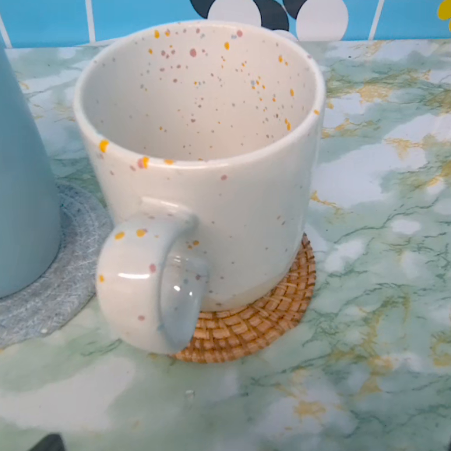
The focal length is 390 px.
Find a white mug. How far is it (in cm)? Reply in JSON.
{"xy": [200, 101], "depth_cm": 18.5}
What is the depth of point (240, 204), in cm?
12.3
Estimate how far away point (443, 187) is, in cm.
25.9
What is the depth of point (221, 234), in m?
0.130
